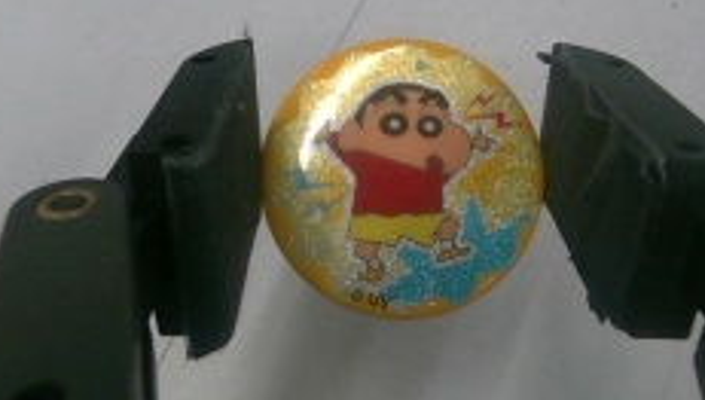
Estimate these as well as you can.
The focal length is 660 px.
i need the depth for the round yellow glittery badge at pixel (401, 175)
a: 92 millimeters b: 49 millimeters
a
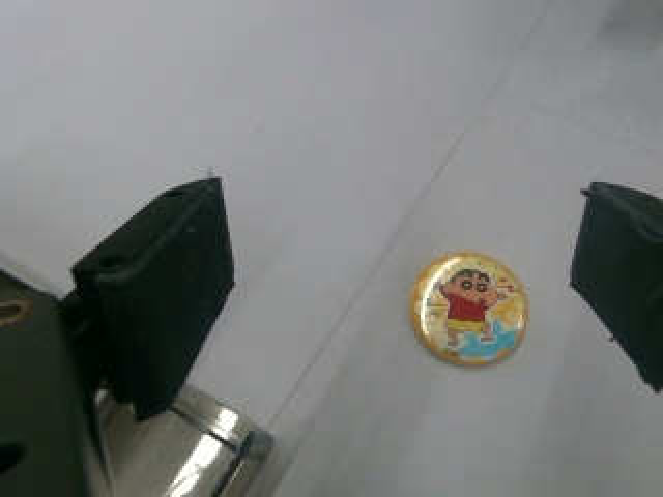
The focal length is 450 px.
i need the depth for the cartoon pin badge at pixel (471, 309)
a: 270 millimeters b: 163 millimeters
b
